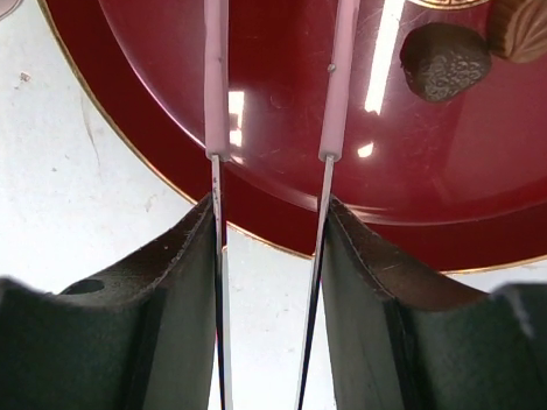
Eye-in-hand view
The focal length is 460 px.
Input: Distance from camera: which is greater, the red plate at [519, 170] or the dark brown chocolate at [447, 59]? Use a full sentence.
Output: Of the red plate at [519, 170] and the dark brown chocolate at [447, 59], the one with the larger depth is the red plate.
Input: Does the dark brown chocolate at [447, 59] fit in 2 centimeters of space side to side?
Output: no
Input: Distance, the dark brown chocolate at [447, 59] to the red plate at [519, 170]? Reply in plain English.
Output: Straight-line distance, the dark brown chocolate at [447, 59] to the red plate at [519, 170]: 0.078 meters.
